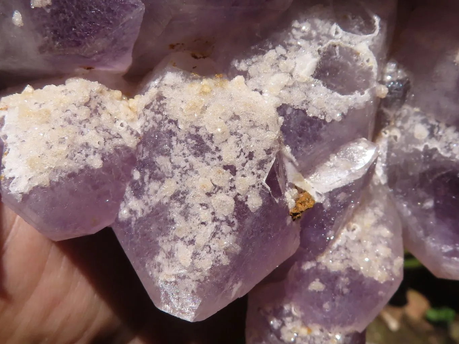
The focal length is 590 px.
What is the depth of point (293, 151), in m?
0.11
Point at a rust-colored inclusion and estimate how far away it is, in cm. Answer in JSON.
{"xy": [301, 205], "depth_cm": 10.6}
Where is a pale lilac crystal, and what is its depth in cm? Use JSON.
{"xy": [203, 195], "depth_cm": 9.8}
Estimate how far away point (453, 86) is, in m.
0.11
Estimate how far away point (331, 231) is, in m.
0.11
